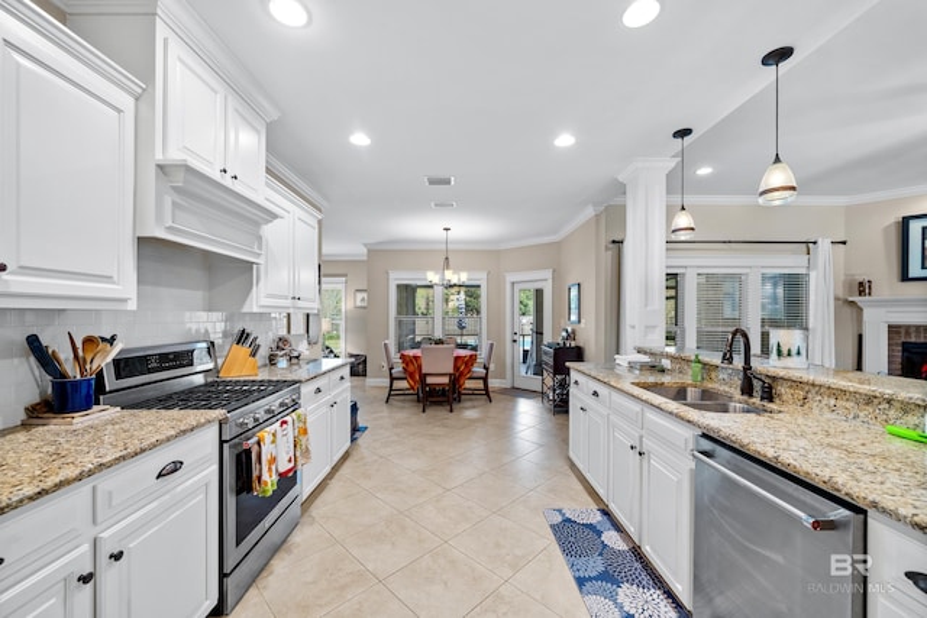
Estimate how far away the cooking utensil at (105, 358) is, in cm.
142.1
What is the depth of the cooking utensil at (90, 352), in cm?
141.7
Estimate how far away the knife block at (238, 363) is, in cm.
237.9
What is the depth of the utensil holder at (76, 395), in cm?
133.5
